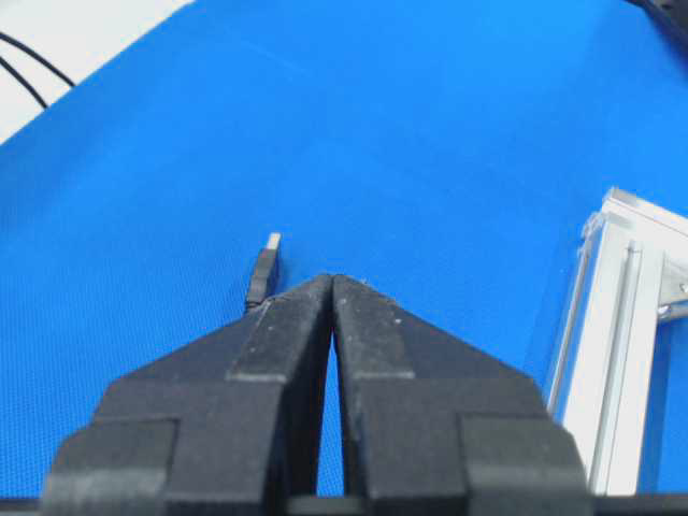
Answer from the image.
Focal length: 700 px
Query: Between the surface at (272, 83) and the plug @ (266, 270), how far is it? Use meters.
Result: 0.134 m.
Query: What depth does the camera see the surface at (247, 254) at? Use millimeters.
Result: 292 mm.
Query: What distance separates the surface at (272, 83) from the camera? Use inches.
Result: 14.2 in.
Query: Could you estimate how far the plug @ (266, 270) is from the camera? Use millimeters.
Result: 267 mm.
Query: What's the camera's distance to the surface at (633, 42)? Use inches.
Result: 17.2 in.
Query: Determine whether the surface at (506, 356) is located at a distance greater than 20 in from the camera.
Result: No.
